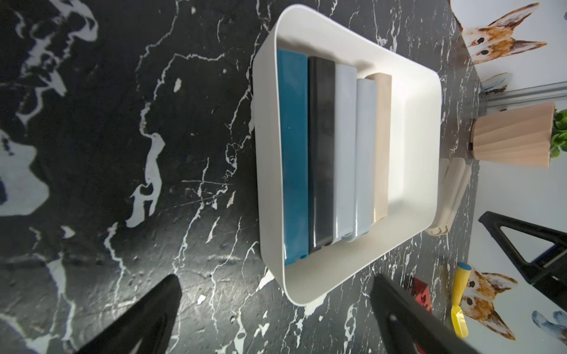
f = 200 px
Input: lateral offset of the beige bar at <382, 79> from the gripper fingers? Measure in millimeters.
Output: right by 95 millimeters
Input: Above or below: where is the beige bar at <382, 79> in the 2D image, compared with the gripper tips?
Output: above
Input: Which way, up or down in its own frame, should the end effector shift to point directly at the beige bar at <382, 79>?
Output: up
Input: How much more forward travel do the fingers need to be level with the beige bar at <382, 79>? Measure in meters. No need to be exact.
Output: approx. 0.13 meters
